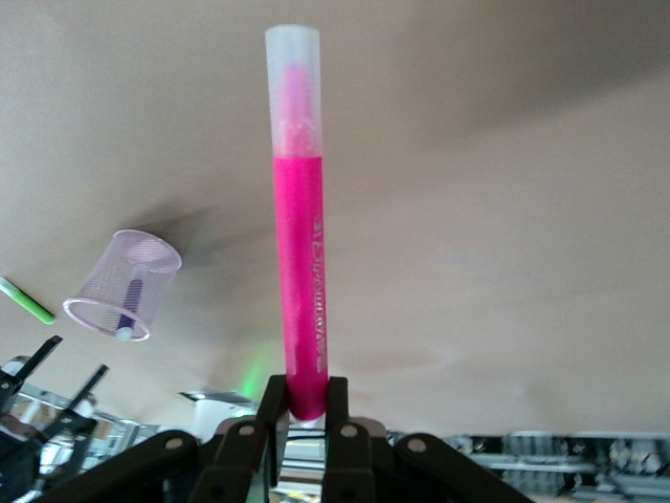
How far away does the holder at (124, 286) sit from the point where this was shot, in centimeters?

The depth is 41.7 cm.

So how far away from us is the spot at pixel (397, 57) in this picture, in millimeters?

Roughly 252 mm from the viewpoint.

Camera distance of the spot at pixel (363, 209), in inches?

It's about 14.3 in away.

